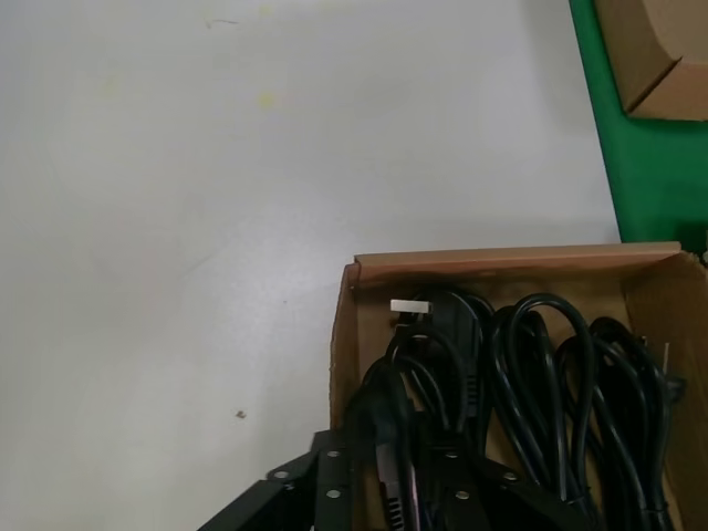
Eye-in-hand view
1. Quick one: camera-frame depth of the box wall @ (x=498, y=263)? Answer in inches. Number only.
9.1
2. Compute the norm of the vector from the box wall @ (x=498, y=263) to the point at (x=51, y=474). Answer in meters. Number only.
0.269
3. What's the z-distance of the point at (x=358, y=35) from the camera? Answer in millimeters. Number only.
335
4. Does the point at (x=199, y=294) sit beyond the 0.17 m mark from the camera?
yes
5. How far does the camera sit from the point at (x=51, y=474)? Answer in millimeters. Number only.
235
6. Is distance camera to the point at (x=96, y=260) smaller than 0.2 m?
no
